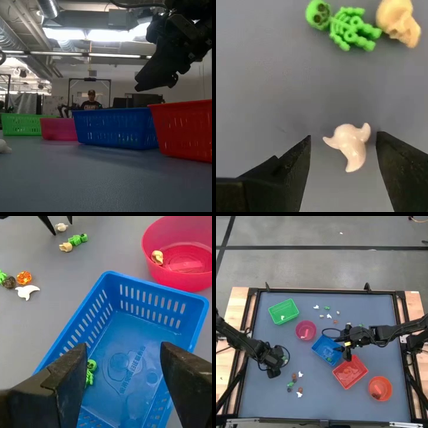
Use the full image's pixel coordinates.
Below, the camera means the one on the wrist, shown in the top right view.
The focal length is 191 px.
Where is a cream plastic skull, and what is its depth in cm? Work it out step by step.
Location: (399, 22)
Edge pixels: (376, 24), (417, 24)
Size in the image = 417 - 376 = 41 px
Real size ≈ 1.7 cm
Distance from the camera = focal length · real size / size in the image = 191 · 1.7 / 41 = 7.9 cm
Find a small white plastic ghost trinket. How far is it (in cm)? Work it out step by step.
Location: (349, 145)
Edge pixels: (341, 125), (365, 158)
Size in the image = √((365 - 341)² + (158 - 125)²) = 41 px
Real size ≈ 2.3 cm
Distance from the camera = focal length · real size / size in the image = 191 · 2.3 / 41 = 10.7 cm
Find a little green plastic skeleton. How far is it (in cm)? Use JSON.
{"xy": [342, 26], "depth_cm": 8.4}
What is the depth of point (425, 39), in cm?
9.6
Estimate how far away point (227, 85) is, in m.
0.102
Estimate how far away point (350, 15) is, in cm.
8.4
